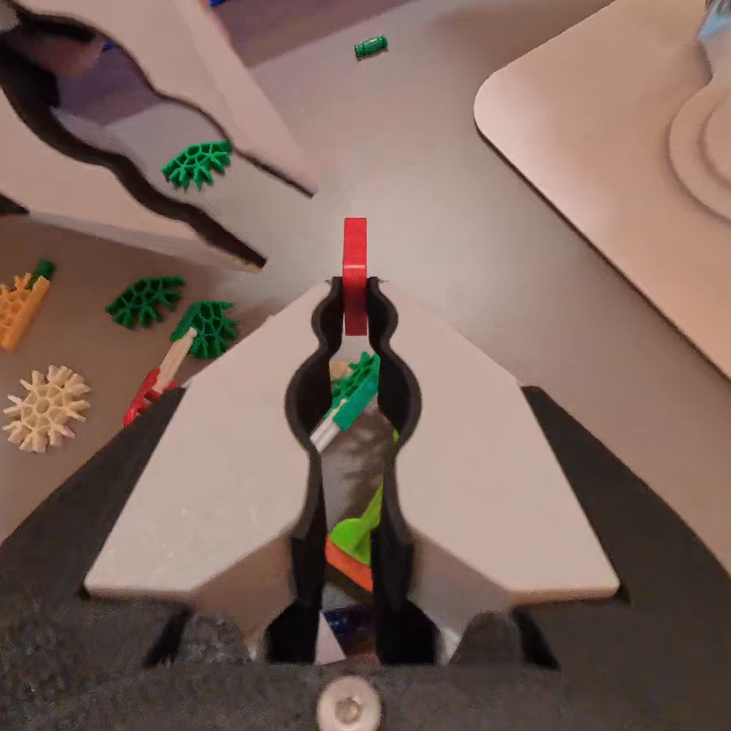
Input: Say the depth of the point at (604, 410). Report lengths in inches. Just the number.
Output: 7.9
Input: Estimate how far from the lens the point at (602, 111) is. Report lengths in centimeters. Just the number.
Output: 24.3
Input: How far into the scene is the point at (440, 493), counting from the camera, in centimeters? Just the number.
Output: 7.7
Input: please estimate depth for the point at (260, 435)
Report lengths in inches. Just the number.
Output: 3.3
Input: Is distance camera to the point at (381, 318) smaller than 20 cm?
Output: Yes.
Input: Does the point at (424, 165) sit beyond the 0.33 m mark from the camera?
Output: No.
